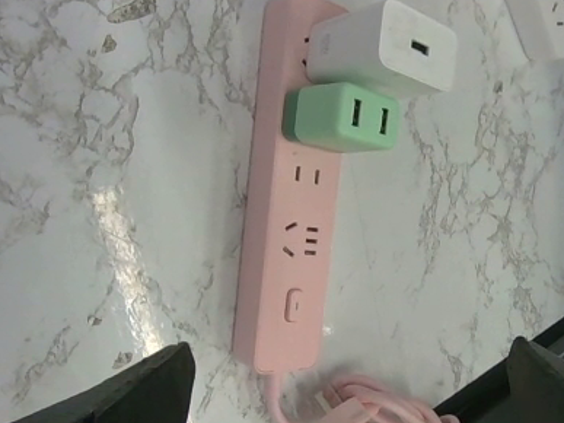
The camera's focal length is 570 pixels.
Going from the bottom of the image toward the top, which do you get to later: the white adapter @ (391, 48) or the pink power strip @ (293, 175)?
A. the pink power strip B. the white adapter

B

Turn the picture a full 360 degrees. Is the white adapter now to the right or left of the pink power strip?
A. left B. right

B

Rotate this image 180 degrees: would the white adapter then appear lower than the pink power strip?
A. yes B. no

A

Asked which side of the white adapter the pink power strip is on, which answer would be a lie, right or left?
A. right B. left

A

